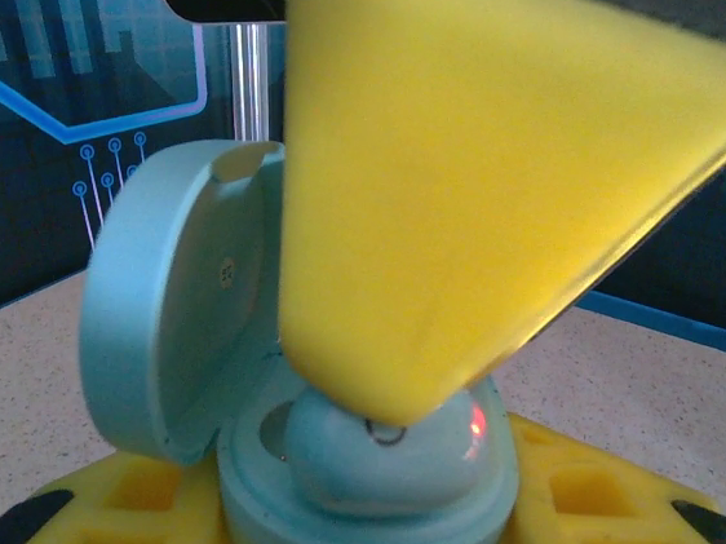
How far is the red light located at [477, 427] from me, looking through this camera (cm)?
5.1 cm.
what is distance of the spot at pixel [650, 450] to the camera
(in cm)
40.2 cm.
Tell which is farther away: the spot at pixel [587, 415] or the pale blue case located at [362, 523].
The spot at pixel [587, 415].
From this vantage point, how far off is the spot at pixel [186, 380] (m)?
0.061 m.
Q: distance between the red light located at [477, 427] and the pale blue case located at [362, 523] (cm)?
1.5 cm.
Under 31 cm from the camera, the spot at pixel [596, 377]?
No.
